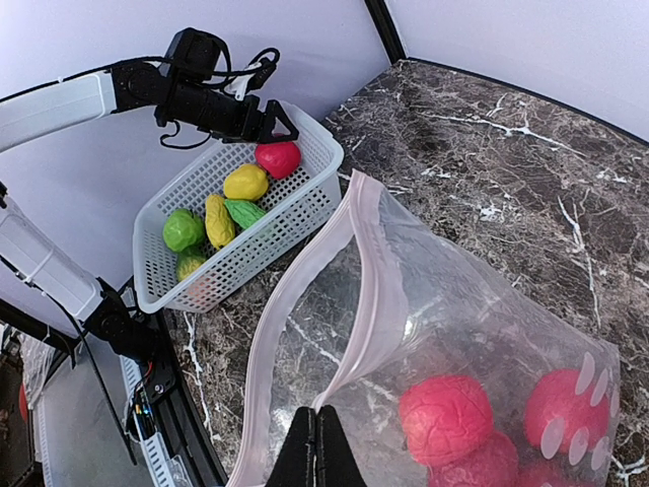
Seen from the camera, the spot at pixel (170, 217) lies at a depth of twenty-two inches.
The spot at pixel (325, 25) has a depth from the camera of twenty-four inches.
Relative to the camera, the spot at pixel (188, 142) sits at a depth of twenty-four inches.
